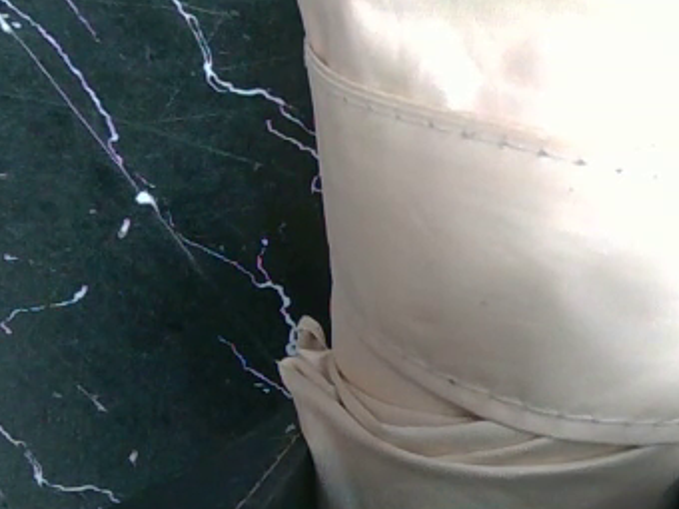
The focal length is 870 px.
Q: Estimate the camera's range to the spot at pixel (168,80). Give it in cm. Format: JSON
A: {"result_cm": 12.7}
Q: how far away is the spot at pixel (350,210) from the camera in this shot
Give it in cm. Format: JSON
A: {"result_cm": 9.7}
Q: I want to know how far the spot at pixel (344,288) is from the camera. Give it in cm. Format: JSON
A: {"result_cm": 10.3}
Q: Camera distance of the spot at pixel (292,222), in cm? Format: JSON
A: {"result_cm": 13.8}
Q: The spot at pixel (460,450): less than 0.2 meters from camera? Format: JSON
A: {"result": true}
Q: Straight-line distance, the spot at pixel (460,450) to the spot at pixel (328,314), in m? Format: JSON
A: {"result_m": 0.055}
